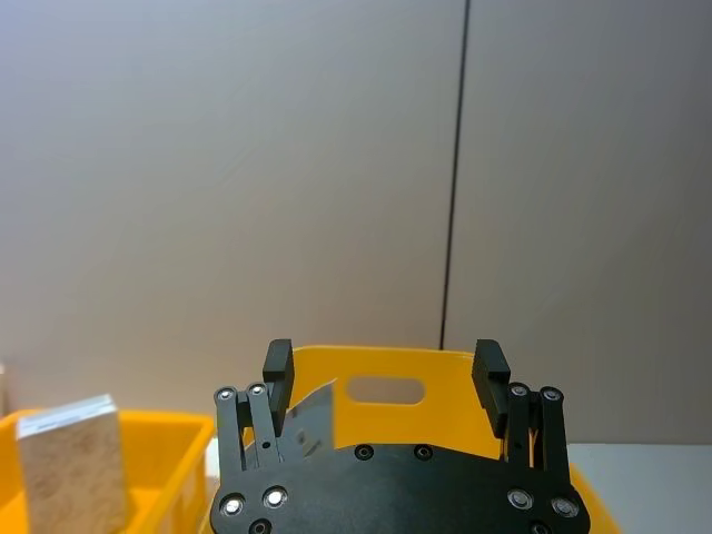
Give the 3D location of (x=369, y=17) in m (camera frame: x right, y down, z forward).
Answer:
(0.011, -0.232, 0.404)

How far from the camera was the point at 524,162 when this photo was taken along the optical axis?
431mm

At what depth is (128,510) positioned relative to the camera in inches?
14.11

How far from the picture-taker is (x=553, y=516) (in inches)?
4.12

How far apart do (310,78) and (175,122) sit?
136mm

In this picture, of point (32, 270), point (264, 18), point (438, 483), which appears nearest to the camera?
point (438, 483)

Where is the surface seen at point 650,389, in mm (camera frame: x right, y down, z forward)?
(323, 136, 478)

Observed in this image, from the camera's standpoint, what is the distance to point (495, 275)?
452 mm

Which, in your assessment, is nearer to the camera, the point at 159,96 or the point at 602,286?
the point at 159,96

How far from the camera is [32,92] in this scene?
1.325 ft

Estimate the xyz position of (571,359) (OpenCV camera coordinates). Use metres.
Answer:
(0.231, 0.101, 0.470)

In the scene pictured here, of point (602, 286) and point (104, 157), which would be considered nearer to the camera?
point (104, 157)

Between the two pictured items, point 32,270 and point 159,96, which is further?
point 32,270

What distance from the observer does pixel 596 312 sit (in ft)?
1.510

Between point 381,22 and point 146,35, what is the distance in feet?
0.711

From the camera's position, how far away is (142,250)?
0.437m

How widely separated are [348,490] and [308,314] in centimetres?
35.0

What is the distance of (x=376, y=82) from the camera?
0.415 meters

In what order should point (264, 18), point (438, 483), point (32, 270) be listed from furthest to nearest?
1. point (32, 270)
2. point (264, 18)
3. point (438, 483)

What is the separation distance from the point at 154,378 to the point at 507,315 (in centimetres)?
38.3

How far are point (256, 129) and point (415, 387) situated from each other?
0.309 metres

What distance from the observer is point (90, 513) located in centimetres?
32.2

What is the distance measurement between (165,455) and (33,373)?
0.202m
